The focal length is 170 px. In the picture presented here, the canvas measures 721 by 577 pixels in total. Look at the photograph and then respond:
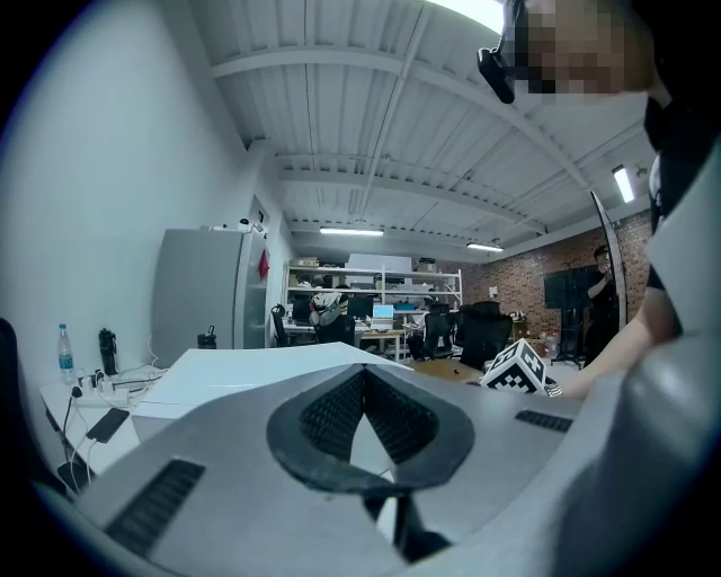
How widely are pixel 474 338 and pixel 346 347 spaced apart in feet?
4.953

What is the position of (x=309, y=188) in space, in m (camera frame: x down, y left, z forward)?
(-1.490, 0.828, 2.434)

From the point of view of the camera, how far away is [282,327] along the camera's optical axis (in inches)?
79.47

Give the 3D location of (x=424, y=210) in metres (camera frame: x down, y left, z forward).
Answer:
(-1.360, -1.173, 2.941)

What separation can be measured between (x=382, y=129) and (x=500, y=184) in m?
1.952

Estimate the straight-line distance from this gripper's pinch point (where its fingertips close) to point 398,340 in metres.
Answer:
2.400

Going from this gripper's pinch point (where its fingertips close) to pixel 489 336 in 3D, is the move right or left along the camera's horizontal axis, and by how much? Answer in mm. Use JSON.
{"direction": "right", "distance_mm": 1153}

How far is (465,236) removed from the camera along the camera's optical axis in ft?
12.508

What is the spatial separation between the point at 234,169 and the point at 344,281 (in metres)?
2.859

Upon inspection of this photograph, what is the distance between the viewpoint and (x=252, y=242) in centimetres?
77.3

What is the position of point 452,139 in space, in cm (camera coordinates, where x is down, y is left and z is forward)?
(-157.9, -99.7, 140.2)

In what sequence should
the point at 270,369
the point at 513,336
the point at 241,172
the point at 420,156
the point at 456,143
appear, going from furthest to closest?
1. the point at 513,336
2. the point at 420,156
3. the point at 456,143
4. the point at 241,172
5. the point at 270,369

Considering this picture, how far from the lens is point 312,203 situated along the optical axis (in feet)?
9.316

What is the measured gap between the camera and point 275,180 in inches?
71.79

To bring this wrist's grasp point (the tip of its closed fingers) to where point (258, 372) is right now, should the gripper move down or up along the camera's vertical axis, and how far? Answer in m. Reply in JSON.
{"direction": "down", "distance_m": 0.123}

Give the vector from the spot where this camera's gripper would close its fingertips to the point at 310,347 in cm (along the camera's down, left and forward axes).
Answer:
(14.6, 16.4, 37.9)

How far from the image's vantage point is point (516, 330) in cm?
340.7

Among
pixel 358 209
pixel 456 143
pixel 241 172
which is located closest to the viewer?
pixel 241 172

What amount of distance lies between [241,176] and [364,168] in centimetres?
148.8

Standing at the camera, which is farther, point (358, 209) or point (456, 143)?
point (358, 209)

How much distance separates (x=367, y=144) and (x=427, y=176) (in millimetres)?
963

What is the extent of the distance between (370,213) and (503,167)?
2.357 m

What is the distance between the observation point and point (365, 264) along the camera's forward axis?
13.476 ft

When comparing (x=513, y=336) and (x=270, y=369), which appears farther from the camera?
(x=513, y=336)

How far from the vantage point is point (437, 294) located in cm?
376.1

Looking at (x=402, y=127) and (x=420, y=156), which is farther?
(x=420, y=156)

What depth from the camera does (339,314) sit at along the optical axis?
1.609 m
